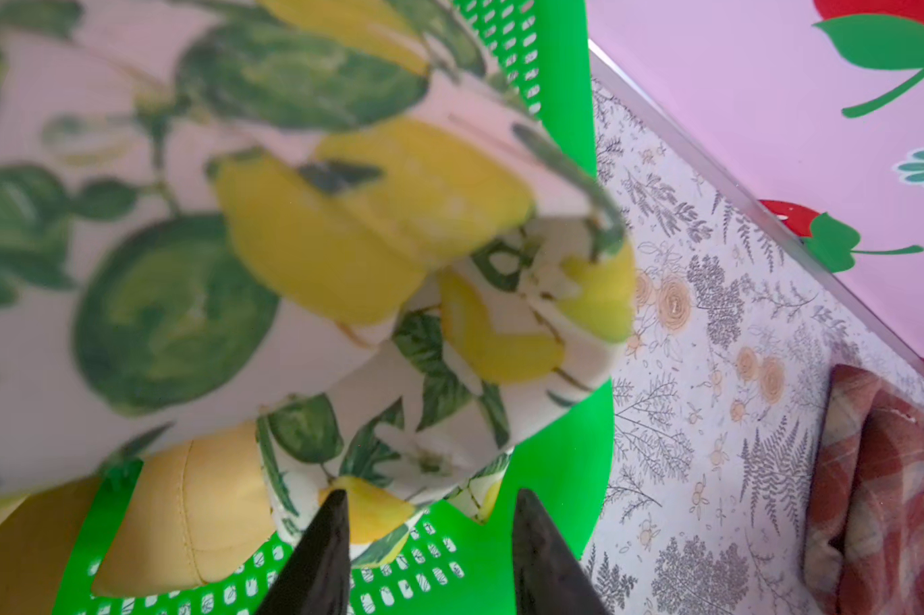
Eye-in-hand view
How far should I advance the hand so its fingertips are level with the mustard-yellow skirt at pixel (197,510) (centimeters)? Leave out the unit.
4.0
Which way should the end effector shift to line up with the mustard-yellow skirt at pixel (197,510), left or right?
left
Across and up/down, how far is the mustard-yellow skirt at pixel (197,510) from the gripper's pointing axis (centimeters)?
left by 7.9, then down by 5.3
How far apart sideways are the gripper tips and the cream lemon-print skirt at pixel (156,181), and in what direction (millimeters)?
left by 29
